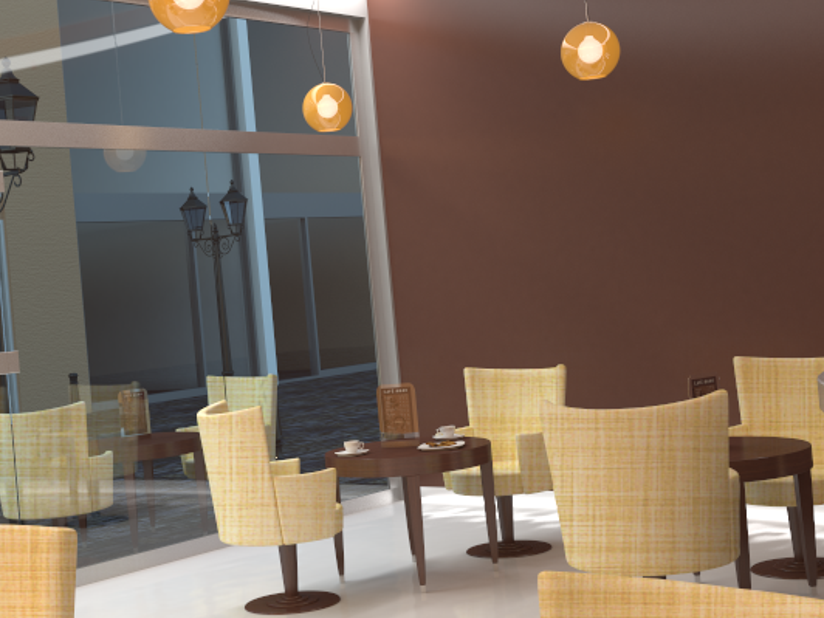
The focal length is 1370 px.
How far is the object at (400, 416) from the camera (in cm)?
726.1
